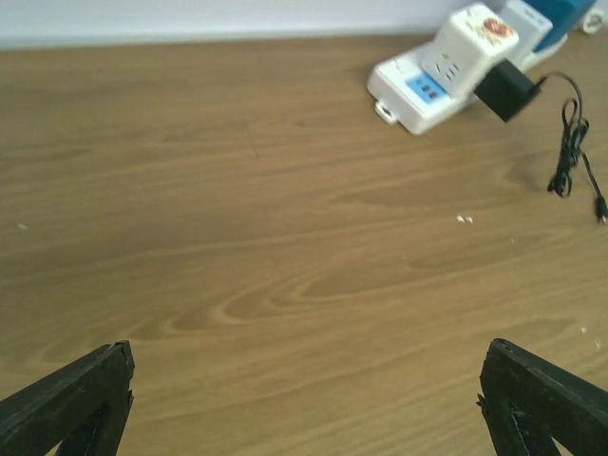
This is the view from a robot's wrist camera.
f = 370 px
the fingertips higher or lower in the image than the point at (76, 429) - higher
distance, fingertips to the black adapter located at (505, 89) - 36.4 cm
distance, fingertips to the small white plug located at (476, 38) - 34.9 cm
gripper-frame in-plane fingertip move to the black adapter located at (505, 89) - right by 19.3 cm / up by 4.3 cm
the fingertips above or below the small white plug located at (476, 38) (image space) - below
